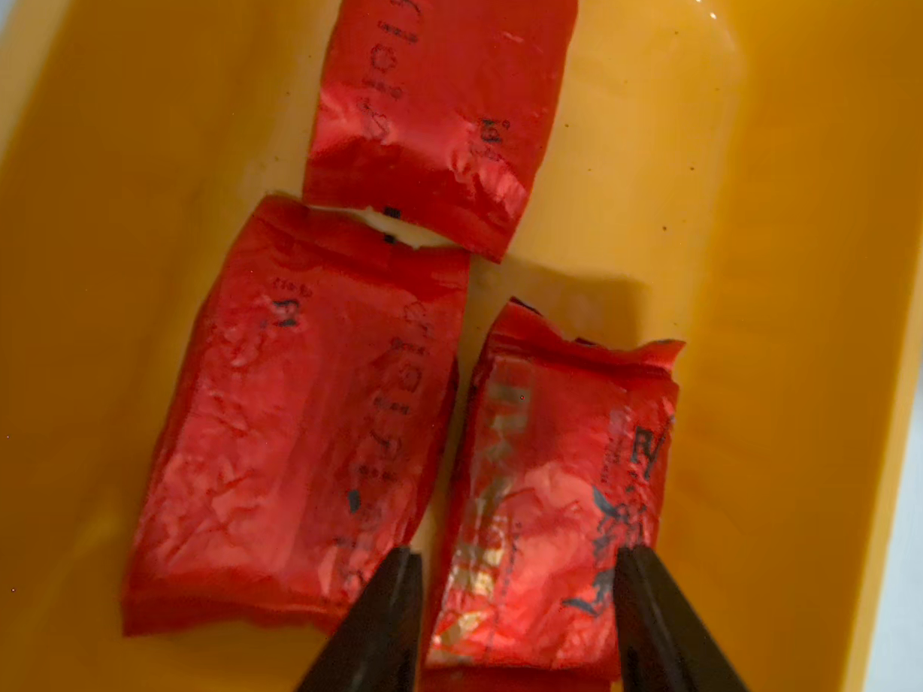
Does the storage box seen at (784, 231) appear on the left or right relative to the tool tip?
right
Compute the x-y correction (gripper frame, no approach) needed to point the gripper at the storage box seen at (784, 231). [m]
right by 0.076 m and up by 0.034 m
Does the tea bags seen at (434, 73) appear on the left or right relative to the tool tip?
left
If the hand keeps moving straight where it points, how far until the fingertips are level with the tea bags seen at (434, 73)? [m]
0.067 m
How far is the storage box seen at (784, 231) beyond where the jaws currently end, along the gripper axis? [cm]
7.4 cm
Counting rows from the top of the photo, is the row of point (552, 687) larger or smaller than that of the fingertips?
larger
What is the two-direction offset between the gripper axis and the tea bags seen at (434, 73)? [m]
left by 0.021 m and up by 0.075 m
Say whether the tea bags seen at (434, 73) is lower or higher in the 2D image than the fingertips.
higher
